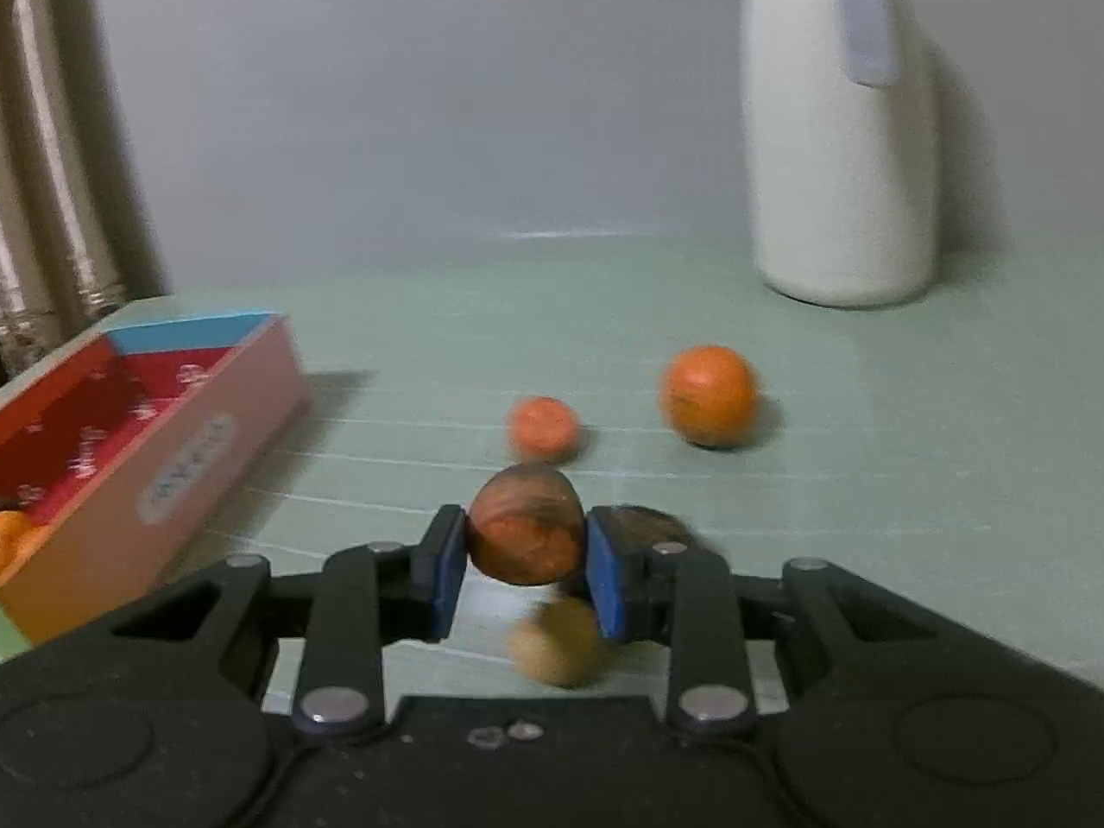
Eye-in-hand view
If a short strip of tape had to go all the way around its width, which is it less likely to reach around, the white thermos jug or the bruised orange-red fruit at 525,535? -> the white thermos jug
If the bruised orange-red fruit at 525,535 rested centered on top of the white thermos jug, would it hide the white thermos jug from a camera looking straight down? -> no
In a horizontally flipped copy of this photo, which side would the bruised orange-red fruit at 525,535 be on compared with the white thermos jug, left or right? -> right
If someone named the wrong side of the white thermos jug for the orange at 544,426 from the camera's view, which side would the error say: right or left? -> right
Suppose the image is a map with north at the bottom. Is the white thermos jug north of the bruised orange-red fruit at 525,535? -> no
